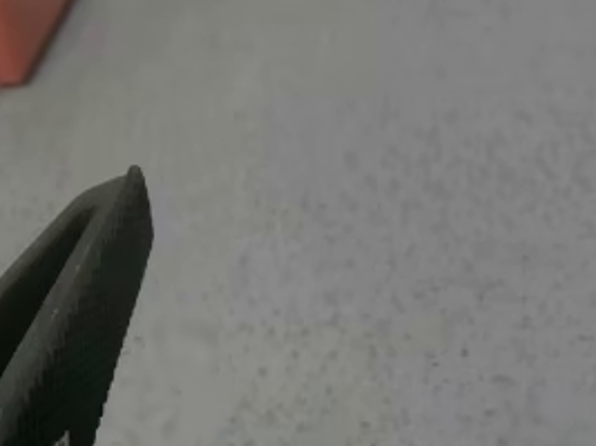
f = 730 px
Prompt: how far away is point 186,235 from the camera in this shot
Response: 16.2 inches

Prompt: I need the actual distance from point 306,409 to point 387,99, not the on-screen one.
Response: 10.2 inches

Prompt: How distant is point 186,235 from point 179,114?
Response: 4.9 inches

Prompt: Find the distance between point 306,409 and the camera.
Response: 12.7 inches

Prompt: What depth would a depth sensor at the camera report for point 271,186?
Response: 17.4 inches

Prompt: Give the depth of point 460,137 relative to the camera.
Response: 18.6 inches

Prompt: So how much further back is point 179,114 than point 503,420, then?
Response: 7.6 inches

